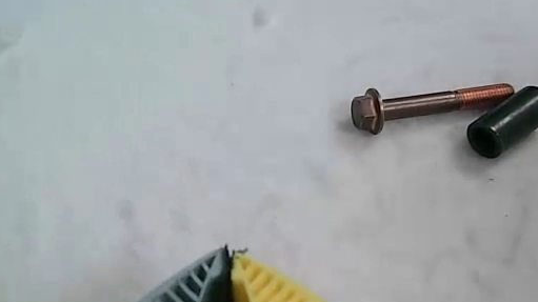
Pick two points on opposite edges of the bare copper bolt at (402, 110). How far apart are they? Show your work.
Physical size ≈ 6.4 cm
Edges: (351, 112), (488, 107)
Size in pixels = sqrt((488 - 351)^2 + (112 - 107)^2) = 137 px
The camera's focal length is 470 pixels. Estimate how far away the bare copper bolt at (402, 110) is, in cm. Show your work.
Depth = focal length * physical size / size in pixels = 470 * 6.4 / 137 = 22.0 cm
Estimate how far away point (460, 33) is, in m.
0.245
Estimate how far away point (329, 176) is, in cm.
20.9
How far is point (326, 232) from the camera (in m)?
0.198
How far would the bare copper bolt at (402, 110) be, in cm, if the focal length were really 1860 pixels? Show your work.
Depth = focal length * physical size / size in pixels = 1860 * 6.4 / 137 = 86.9 cm
